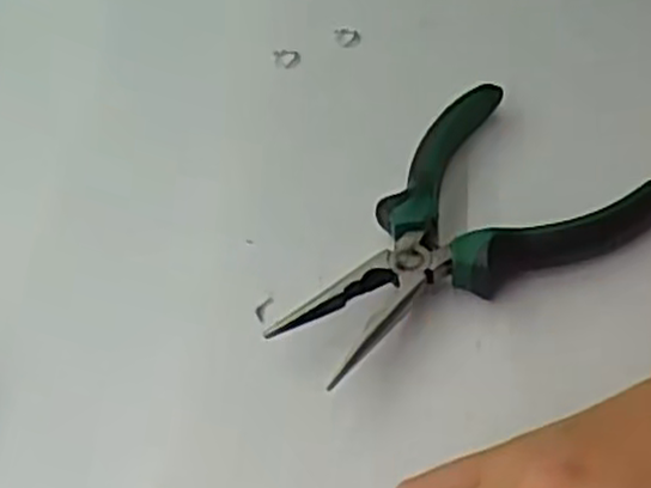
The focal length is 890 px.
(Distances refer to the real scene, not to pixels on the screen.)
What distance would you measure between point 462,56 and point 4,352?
411mm

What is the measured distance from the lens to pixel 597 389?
1.024ft

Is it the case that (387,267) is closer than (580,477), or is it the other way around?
(580,477)

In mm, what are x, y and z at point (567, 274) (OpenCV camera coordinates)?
(91, 11, 330)

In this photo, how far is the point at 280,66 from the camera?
0.439 metres

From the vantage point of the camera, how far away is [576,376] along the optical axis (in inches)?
12.32

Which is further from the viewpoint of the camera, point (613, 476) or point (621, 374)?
point (621, 374)

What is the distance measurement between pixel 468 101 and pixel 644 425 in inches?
7.54

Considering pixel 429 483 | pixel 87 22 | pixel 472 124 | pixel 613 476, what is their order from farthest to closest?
pixel 87 22, pixel 472 124, pixel 429 483, pixel 613 476

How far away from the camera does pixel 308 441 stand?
0.982ft

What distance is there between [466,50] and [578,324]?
352 mm

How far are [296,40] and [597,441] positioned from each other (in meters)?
0.274

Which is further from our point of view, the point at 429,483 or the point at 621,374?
the point at 621,374

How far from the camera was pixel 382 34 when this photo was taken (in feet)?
2.030

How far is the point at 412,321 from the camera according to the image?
32.3 cm

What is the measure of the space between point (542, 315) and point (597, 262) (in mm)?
31

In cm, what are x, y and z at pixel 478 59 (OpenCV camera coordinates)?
(11.0, -13.4, 63.8)

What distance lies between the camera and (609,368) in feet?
1.034

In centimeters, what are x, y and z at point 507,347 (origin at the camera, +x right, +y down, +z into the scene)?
(6.6, 3.7, 31.7)

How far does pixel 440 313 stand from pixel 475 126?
10.0 centimetres

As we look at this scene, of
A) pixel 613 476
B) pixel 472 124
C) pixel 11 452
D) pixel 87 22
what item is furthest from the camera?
pixel 87 22

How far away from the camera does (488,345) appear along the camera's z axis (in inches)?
12.48

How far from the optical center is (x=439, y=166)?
0.367 meters
